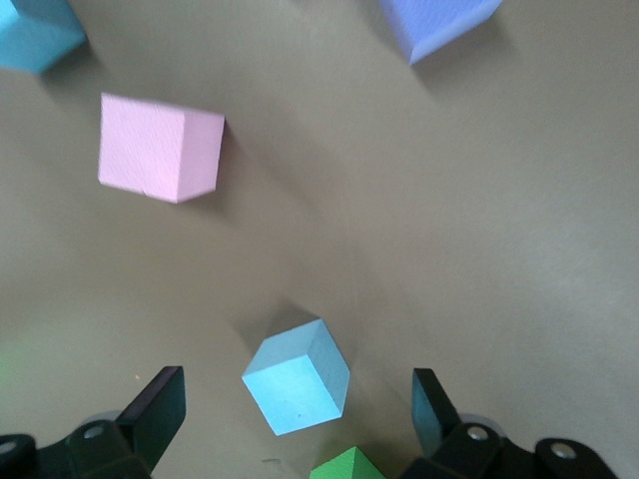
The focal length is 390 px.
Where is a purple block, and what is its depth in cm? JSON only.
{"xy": [158, 147], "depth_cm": 26.0}
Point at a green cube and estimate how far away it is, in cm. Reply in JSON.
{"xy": [351, 464], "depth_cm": 35.4}
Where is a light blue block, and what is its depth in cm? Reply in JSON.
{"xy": [424, 25], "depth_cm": 21.6}
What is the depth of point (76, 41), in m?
0.311
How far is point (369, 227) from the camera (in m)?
0.313
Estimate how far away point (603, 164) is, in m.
0.271
